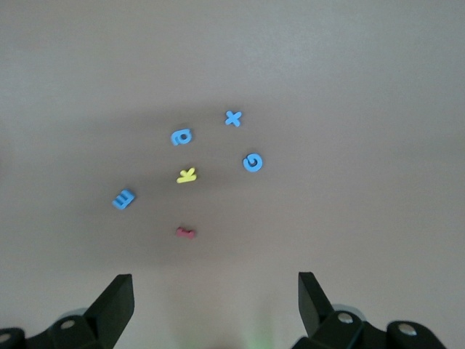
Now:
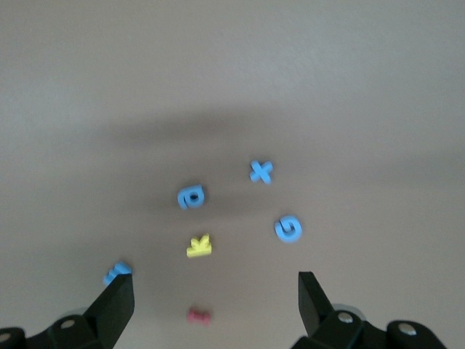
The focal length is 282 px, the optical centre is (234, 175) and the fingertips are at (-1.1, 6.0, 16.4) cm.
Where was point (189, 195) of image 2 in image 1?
[180, 135]
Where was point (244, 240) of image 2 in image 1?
[220, 170]
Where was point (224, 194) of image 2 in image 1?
[205, 134]
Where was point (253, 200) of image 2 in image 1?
[227, 140]
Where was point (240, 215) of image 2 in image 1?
[217, 151]
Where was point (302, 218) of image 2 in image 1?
[263, 155]
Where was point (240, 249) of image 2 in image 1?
[217, 177]
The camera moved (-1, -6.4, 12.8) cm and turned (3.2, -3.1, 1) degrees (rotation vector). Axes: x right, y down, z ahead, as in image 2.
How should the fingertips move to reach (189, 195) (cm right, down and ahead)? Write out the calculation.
Match in image 1: (180, 135)
Lens distortion: small
Corrected for the turn = (180, 135) rotated by (-3.2, 3.1, -1) degrees = (195, 152)
Parallax in y = 152 - 195 = -43 px
Pixels from centre = 152 - 175 = -23 px
Depth = (focal length * move down - pixels from centre * move ahead) / parallax = (282 * (-6.4) - (-23) * 12.8) / (-43) = (-1804.8 - (-294.4)) / (-43) = -1510.4 / (-43) = 35.1 cm
Right of the camera = (x - centre x) * depth / focal length = (189 - 234) * 35.1 / 282 = -5.6 cm
Down from the camera = (y - centre y) * depth / focal length = (195 - 175) * 35.1 / 282 = 2.5 cm
From the fingertips = (right, down, depth) - fingertips = (-5.6, 2.5, 35.1) - (-1.1, 6.0, 16.4) = (-4.5, -3.5, 18.7) cm
Would closing now pinch that exact spot? no
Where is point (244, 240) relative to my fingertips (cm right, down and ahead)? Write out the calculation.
Match in image 1: (220, 170)
Lens distortion: small
Corrected for the turn = (220, 170) rotated by (-3.2, 3.1, -1) degrees = (235, 186)
Parallax in y = 186 - 240 = -54 px
Pixels from centre = 186 - 175 = 11 px
Depth = (focal length * move down - pixels from centre * move ahead) / parallax = (282 * (-6.4) - 11 * 12.8) / (-54) = (-1804.8 - 140.8) / (-54) = -1945.6 / (-54) = 36.0 cm
Right of the camera = (x - centre x) * depth / focal length = (244 - 234) * 36.0 / 282 = 1.3 cm
Down from the camera = (y - centre y) * depth / focal length = (240 - 175) * 36.0 / 282 = 8.3 cm
From the fingertips = (right, down, depth) - fingertips = (1.3, 8.3, 36.0) - (-1.1, 6.0, 16.4) = (2.4, 2.3, 19.6) cm
Would closing now pinch that exact spot? no
